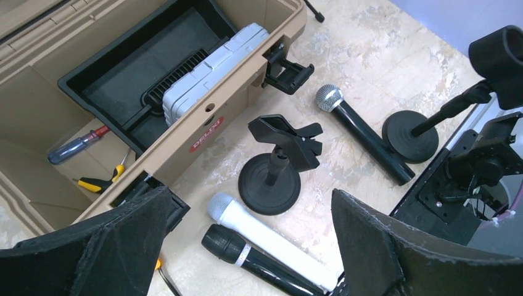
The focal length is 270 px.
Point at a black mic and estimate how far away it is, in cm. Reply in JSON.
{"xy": [331, 103], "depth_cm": 49.1}
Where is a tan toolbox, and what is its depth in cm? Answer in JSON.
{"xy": [48, 46], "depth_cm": 34.3}
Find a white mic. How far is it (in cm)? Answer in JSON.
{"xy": [229, 214], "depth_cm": 40.9}
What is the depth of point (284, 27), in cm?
37.3
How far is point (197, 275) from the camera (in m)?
0.416
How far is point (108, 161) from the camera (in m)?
0.456
